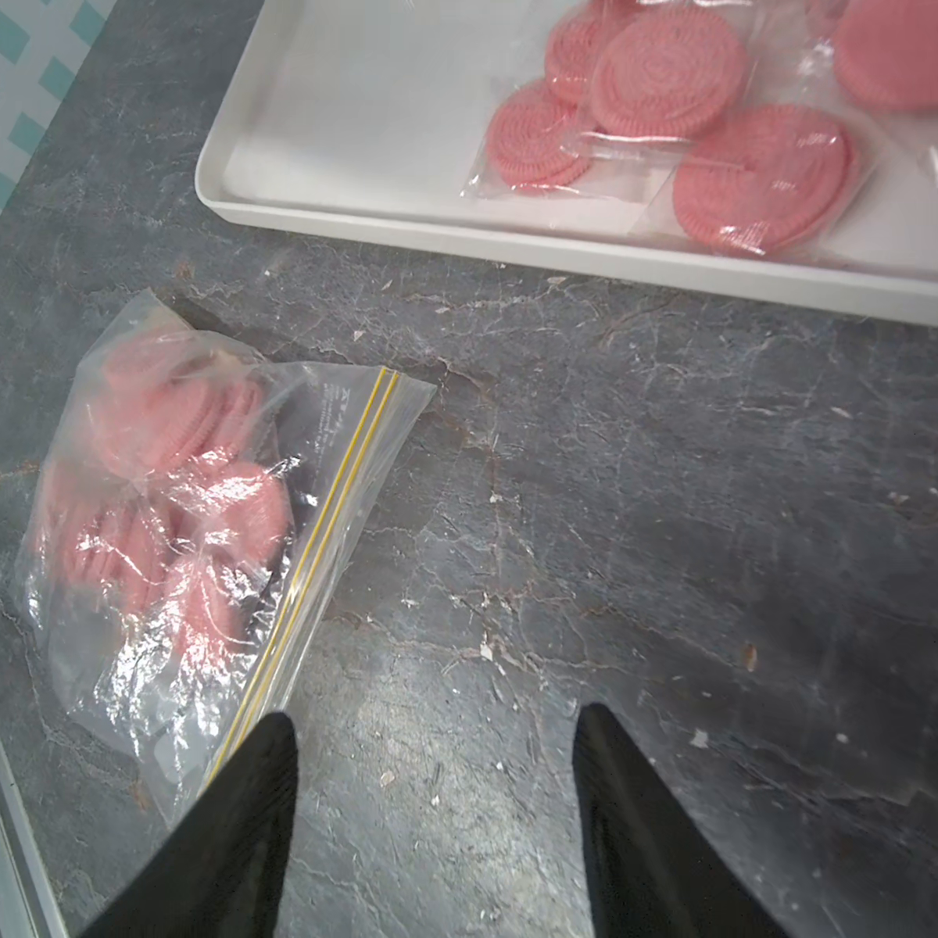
| the ziploc bag at x=218, y=460 left or right of hand | left |
| forward gap from the jaw tips along the approach axis to the ziploc bag at x=218, y=460 | 126 mm |
